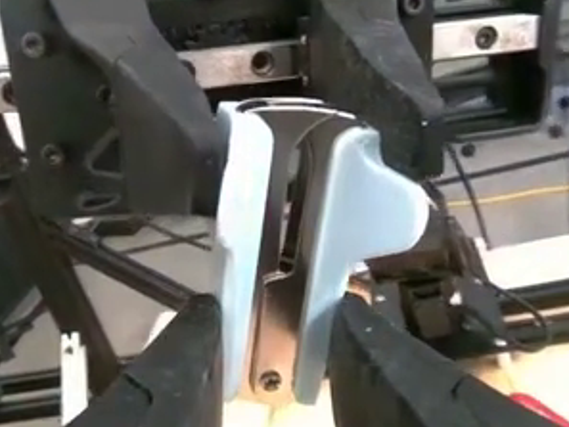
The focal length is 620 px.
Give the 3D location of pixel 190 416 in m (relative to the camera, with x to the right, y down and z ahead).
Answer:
(-0.010, 0.021, 0.064)

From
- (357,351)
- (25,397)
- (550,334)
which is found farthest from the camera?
(25,397)

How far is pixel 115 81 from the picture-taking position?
10.7 centimetres

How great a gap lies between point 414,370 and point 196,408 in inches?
1.10

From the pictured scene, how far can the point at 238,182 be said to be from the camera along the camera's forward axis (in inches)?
3.48

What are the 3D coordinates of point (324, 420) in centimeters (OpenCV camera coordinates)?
(3.6, 19.6, 59.0)

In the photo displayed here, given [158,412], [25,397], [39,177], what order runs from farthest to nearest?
[25,397] > [39,177] > [158,412]

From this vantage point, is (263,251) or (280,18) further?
(280,18)

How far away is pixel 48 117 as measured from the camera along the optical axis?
0.442 ft

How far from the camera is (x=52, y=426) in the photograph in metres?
0.723

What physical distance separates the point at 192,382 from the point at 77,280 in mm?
600

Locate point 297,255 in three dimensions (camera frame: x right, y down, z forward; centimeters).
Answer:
(0.2, 0.7, 10.2)

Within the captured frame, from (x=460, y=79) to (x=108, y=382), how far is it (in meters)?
0.607

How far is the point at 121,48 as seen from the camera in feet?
0.371

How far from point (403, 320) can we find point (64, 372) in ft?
1.192

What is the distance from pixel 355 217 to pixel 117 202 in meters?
0.063

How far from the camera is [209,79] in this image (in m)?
0.155

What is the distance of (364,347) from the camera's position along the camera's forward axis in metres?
0.084

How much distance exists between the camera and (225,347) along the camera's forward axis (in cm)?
10.4

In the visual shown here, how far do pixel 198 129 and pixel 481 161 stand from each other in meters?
3.207

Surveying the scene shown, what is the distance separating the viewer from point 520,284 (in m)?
0.693

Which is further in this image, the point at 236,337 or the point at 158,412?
the point at 236,337

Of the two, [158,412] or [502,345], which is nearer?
[158,412]
